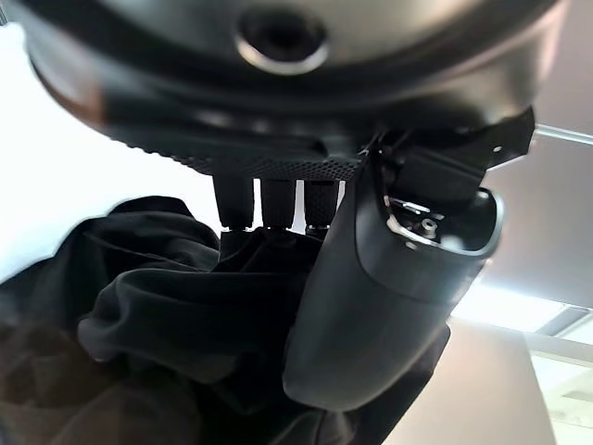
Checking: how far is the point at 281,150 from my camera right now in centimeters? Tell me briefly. Depth: 6.6 cm.
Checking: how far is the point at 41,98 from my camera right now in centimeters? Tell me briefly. Depth: 23.5 cm.
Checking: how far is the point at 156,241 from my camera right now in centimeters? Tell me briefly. Depth: 19.4 cm.
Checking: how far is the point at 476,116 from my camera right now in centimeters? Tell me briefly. Depth: 5.4 cm.
